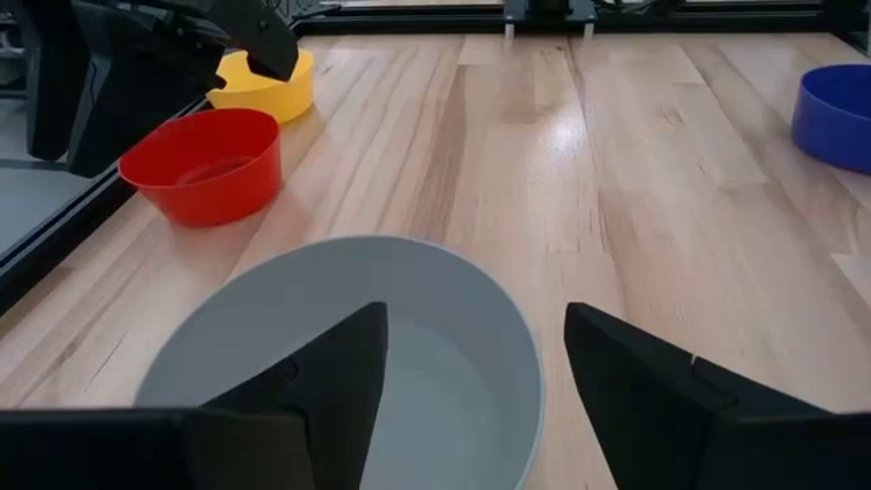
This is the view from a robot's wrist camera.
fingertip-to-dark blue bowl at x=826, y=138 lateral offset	Right by 0.296 meters.
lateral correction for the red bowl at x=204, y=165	Left.
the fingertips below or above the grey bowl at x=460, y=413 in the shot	Above.
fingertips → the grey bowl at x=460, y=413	0.119 meters.
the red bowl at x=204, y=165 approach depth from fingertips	0.297 meters.
